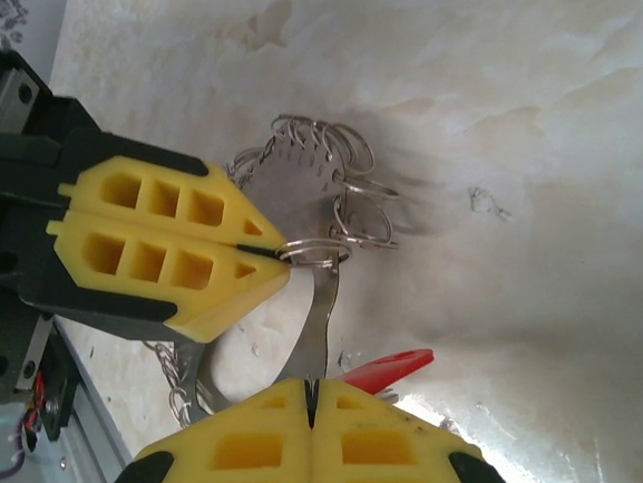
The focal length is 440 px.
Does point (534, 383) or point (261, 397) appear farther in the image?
point (534, 383)

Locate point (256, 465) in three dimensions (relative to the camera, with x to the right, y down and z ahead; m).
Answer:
(-0.011, 0.037, 0.071)

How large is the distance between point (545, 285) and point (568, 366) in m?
0.022

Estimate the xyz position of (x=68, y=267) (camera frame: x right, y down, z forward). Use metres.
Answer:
(-0.065, 0.007, 0.110)

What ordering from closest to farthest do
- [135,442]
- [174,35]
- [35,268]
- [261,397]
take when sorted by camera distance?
[261,397] < [35,268] < [135,442] < [174,35]

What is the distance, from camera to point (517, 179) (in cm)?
13.0

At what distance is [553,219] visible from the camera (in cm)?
12.2

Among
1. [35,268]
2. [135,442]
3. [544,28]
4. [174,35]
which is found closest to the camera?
[35,268]

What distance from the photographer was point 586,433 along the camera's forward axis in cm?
11.1

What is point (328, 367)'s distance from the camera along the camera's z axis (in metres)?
0.173

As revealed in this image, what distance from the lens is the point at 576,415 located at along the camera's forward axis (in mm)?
113

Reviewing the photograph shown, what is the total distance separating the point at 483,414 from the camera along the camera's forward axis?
129 millimetres

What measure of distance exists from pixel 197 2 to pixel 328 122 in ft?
0.577

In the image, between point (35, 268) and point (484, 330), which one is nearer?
point (35, 268)

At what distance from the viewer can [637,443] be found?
0.340 feet

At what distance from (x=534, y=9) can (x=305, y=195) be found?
0.320 ft

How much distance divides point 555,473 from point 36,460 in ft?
1.587

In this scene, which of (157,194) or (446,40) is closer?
(157,194)

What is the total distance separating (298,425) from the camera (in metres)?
0.071

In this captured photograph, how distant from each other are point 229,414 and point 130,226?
6.5cm

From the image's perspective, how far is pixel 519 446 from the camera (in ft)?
0.398

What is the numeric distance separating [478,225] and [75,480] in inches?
14.86

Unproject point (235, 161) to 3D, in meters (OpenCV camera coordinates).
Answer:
(-0.046, -0.043, 0.235)
